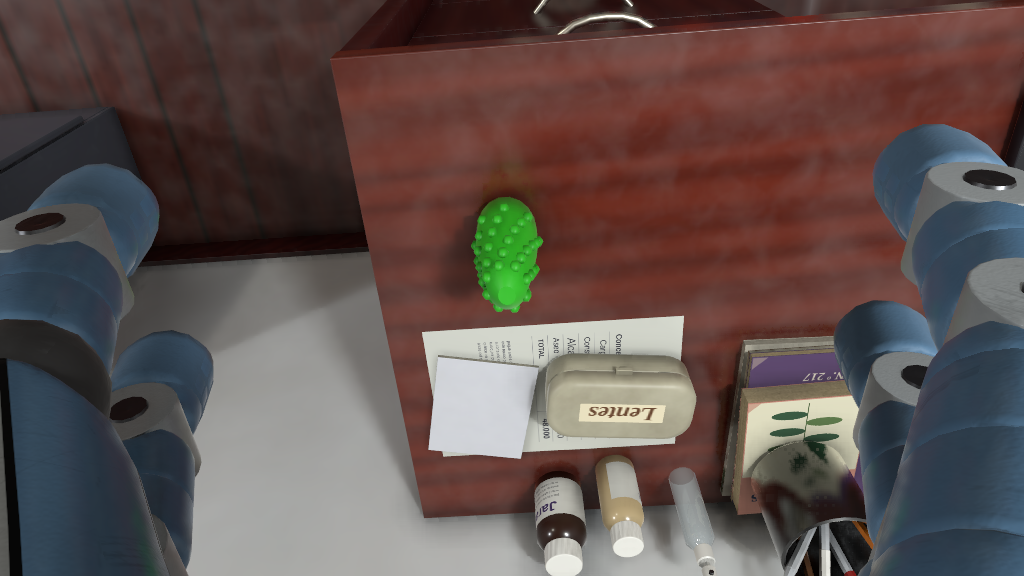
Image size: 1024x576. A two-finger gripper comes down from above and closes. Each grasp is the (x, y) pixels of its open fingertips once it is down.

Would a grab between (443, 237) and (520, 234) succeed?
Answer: No

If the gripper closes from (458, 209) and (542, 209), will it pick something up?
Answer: No

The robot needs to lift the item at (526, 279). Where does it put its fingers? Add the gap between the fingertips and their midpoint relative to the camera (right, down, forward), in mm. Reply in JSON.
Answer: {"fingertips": [[467, 265], [548, 264]], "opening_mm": 62, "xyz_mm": [-3, -17, 518]}

